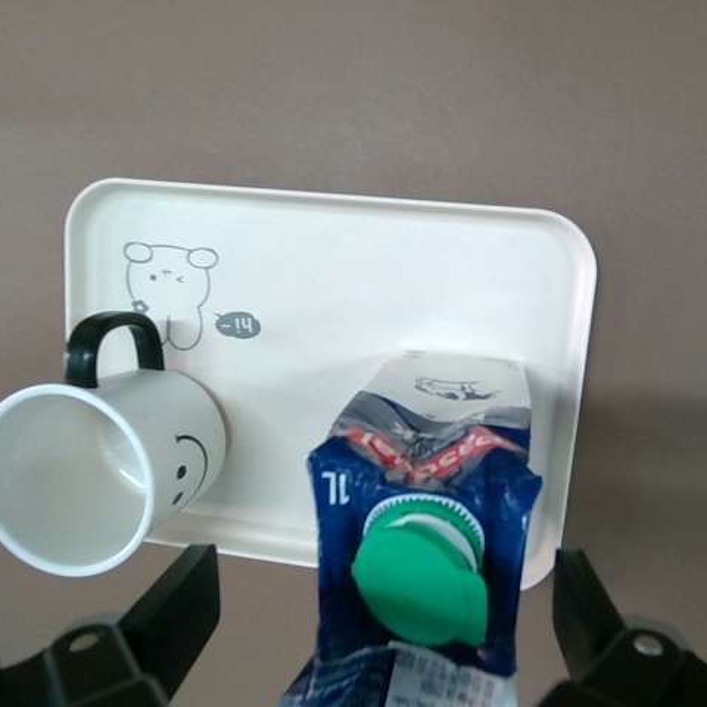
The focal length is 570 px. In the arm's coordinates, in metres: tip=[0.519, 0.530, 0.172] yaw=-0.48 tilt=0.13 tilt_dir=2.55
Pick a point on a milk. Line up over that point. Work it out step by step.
Milk: pixel (426, 516)
Going straight down, the gripper lands at: (391, 563)
Offset right in the image ≈ 0.014 m
Offset up in the image ≈ 0.022 m
Image right, in the arm's axes = (cos(yaw), sin(yaw)) = (cos(-0.48), sin(-0.48)) = (0.887, -0.462)
Image up, in the arm's axes = (-sin(yaw), cos(yaw)) = (0.462, 0.887)
Move = offset right × image right + offset up × image up = 0.014 × (0.887, -0.462) + 0.022 × (0.462, 0.887) = (0.023, 0.013) m
Goal = tip + move = (0.519, 0.530) + (0.023, 0.013) = (0.542, 0.543) m
Length of the move = √(0.023² + 0.013²) = 0.026 m
Already lined up (within 0.02 m)? 0.026 ≥ 0.02, so no
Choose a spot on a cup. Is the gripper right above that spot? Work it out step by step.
Cup: pixel (103, 472)
Going straight down, the gripper lands at: (391, 563)
Offset right in the image ≈ -0.208 m
Offset up in the image ≈ -0.027 m (as if seen from straight overhead; perspective puts the point's pixel above the landing spot)
Image right, in the arm's axes = (cos(yaw), sin(yaw)) = (cos(-0.48), sin(-0.48)) = (0.887, -0.462)
Image up, in the arm's axes = (-sin(yaw), cos(yaw)) = (0.462, 0.887)
Move = offset right × image right + offset up × image up = -0.208 × (0.887, -0.462) + (-0.027) × (0.462, 0.887) = (-0.197, 0.072) m
Goal = tip + move = (0.519, 0.530) + (-0.197, 0.072) = (0.322, 0.602) m
Length of the move = √((-0.197)² + 0.072²) = 0.210 m
Lined up (within 0.02 m)? 0.210 ≥ 0.02, so no
